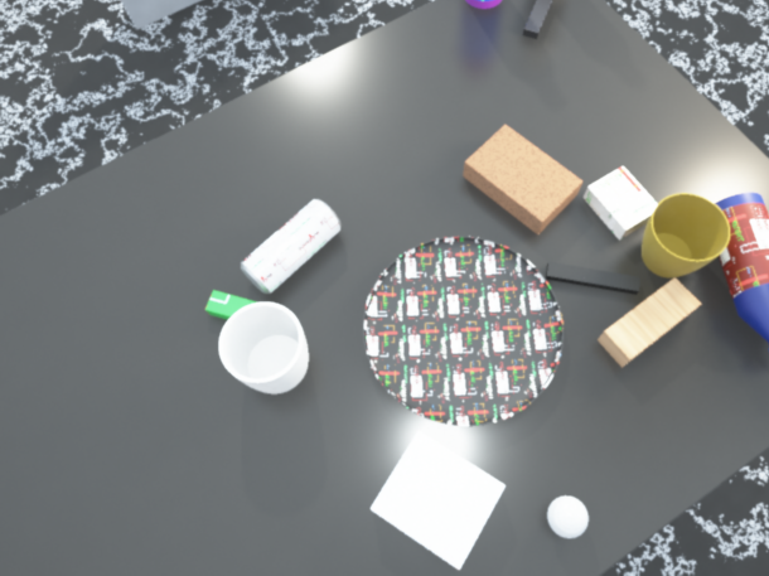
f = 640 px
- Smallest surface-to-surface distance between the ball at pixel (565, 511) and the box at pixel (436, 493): 5.4 cm
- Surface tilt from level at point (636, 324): 0°
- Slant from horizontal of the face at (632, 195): 0°
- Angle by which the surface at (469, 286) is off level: 0°
